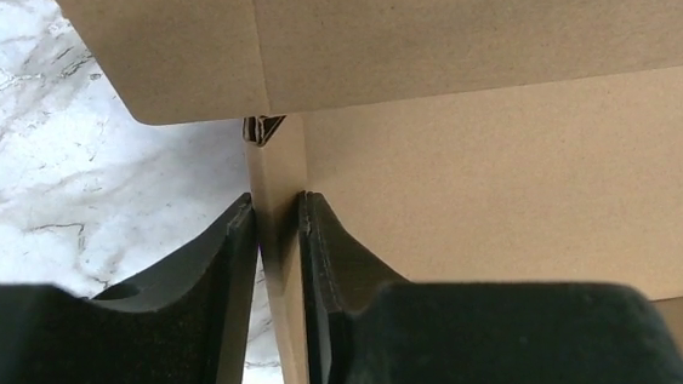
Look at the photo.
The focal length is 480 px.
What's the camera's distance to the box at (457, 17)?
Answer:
Approximately 10 cm.
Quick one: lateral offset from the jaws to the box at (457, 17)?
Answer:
Right by 4 cm.
